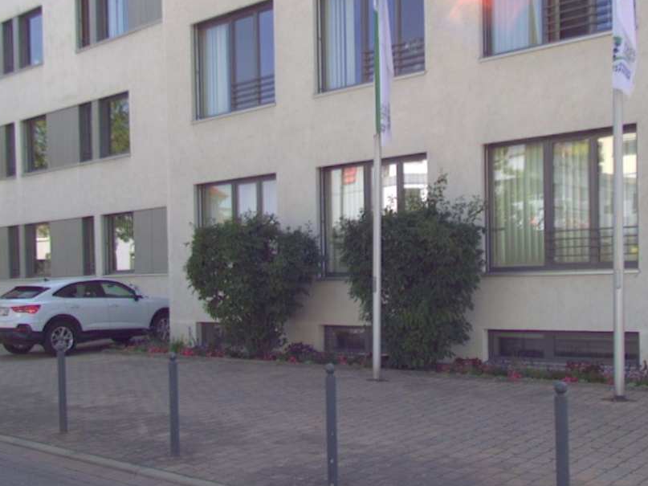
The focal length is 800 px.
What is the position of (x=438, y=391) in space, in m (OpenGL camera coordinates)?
(1.45, -1.82, -9.99)

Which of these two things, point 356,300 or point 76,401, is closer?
point 76,401

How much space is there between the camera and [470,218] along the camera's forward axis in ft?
41.2

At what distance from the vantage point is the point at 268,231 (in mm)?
13524

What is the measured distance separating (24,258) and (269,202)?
1312 centimetres

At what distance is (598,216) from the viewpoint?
37.6 ft

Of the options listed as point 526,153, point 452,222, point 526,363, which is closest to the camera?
point 526,363

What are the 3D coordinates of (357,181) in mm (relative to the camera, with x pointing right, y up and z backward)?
(618, 1086, -14644)

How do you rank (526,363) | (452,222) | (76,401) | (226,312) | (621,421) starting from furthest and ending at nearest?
(226,312) → (452,222) → (526,363) → (76,401) → (621,421)

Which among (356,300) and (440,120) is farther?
(356,300)

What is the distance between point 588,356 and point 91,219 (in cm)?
1575

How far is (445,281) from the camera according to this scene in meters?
11.1

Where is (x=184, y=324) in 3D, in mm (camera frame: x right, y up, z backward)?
(-2926, -1672, -16806)

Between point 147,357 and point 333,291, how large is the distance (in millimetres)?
3843

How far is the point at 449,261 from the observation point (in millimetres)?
10984

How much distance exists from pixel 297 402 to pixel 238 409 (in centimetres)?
76

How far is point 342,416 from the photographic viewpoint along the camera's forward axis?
28.2ft

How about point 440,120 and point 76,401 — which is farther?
point 440,120

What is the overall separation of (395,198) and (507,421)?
13.4 ft

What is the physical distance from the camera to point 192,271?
45.3 ft

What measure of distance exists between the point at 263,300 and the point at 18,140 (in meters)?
16.0

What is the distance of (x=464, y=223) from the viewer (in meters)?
12.2

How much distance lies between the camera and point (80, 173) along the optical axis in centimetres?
2376
